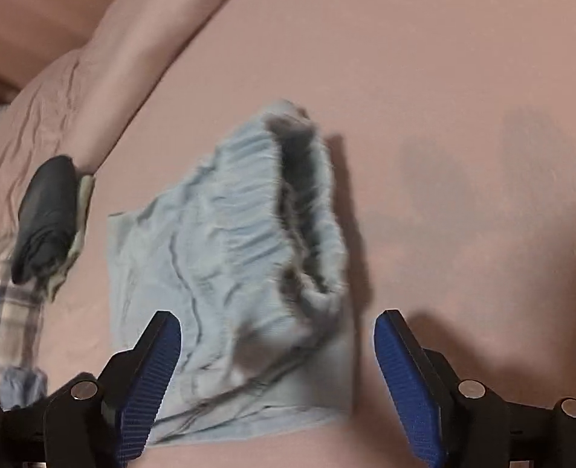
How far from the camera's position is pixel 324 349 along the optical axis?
0.146 m

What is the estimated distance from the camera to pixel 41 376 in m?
0.562

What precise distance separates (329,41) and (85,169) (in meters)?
0.610

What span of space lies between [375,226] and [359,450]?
0.308 ft

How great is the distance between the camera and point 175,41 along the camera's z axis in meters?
0.489

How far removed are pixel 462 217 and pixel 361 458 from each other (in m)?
0.101

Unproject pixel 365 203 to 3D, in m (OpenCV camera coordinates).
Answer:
(0.035, -0.014, 0.167)

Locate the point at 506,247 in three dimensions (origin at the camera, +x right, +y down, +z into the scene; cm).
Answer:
(7.4, 0.5, 11.3)

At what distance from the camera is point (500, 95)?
0.130 meters

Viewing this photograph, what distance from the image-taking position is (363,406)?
135 mm

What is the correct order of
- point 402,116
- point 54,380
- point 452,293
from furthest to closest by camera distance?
point 54,380 > point 402,116 > point 452,293

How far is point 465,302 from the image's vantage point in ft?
0.387

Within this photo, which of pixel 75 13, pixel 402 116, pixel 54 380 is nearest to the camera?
pixel 402 116

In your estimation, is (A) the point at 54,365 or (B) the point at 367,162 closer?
(B) the point at 367,162

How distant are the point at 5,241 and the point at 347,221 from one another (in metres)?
1.015

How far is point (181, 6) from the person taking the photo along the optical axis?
1.463ft

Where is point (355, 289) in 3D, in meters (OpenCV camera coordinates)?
(0.028, 0.023, 0.155)

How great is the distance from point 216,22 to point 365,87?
35.4 centimetres

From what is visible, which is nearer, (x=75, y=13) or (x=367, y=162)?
(x=367, y=162)

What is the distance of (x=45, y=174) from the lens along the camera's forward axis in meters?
0.625

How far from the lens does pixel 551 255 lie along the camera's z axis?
0.100m

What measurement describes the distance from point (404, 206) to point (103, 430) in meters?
0.133

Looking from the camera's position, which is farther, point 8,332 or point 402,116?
point 8,332
